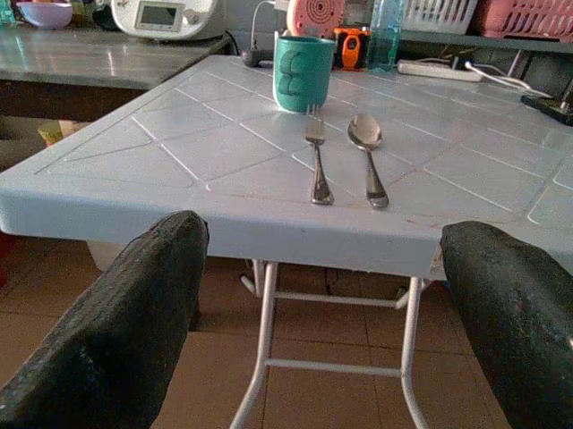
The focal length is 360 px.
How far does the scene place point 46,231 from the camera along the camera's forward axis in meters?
0.284

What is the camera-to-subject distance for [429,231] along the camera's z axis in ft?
0.872

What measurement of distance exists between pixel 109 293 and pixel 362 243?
21.9cm

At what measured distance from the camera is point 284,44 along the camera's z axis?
448mm

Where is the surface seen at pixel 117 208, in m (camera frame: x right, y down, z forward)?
(-0.125, -0.001, 0.270)

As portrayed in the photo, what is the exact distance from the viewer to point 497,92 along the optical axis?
0.738 m

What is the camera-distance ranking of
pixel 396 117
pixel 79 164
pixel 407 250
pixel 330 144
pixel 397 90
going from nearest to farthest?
1. pixel 407 250
2. pixel 79 164
3. pixel 330 144
4. pixel 396 117
5. pixel 397 90

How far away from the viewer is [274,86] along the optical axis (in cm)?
49.2

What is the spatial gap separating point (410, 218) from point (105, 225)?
0.772 ft

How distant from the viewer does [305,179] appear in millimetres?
326

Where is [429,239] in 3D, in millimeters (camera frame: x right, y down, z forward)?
(105, 21, 261)

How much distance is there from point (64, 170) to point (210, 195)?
0.435 feet

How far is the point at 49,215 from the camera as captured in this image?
10.91 inches

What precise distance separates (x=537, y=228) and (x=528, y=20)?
31.32 inches

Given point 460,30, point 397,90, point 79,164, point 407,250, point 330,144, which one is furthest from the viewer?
point 460,30

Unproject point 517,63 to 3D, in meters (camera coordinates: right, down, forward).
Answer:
(0.739, -0.465, 1.135)

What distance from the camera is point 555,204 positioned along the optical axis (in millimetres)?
324

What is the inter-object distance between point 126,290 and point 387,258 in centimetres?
23.0

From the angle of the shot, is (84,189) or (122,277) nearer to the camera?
(122,277)

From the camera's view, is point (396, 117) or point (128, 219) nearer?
point (128, 219)

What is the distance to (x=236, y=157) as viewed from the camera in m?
0.356

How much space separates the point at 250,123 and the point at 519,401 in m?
0.417
